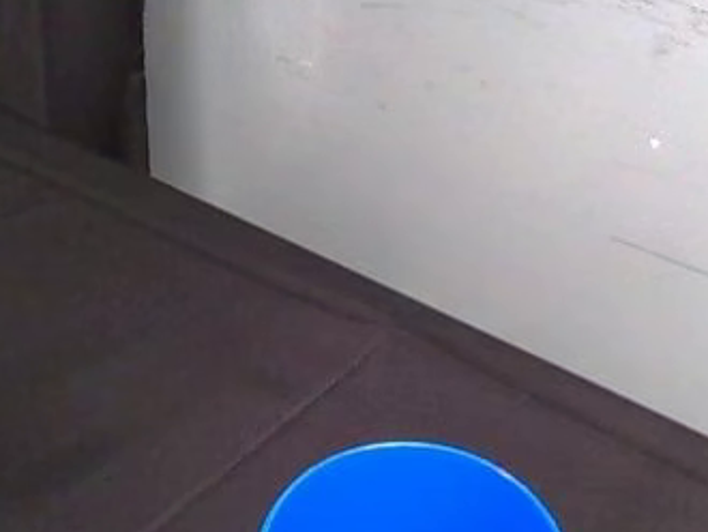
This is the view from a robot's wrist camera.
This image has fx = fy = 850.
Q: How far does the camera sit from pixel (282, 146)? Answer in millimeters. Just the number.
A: 904
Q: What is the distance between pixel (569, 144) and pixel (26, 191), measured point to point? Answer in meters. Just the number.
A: 0.420
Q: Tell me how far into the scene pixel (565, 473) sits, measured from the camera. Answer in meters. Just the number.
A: 0.403
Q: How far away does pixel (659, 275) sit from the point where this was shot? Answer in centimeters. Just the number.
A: 68.9
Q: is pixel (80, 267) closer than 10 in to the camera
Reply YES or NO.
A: NO.
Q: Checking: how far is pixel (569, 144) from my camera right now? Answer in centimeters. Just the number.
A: 69.9
